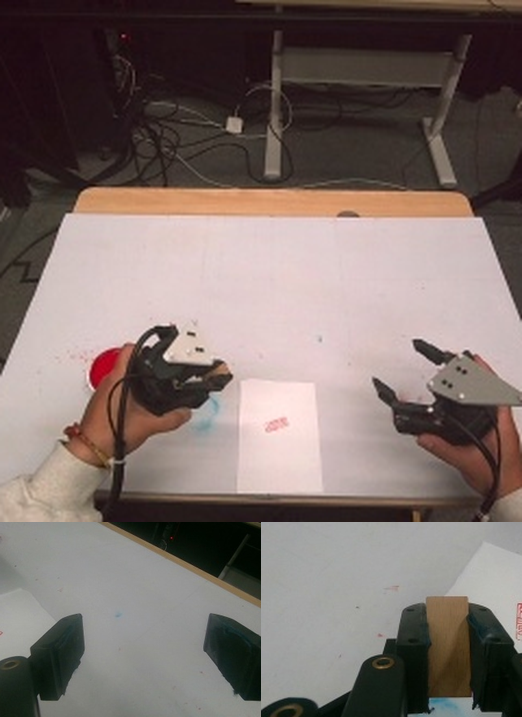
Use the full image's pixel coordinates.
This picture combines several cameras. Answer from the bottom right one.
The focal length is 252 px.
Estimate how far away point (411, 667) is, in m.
0.082
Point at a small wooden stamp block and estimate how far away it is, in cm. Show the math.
Position in the image: (448, 645)
Edge pixels: (447, 596), (450, 696)
Apparent size = sqrt((450 - 447)^2 + (696 - 596)^2) = 100 px
Physical size: about 3.9 cm
Depth = focal length * physical size / apparent size = 252 * 3.9 / 100 = 9.8 cm
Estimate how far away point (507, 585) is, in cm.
20.3
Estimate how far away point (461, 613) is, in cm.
9.8
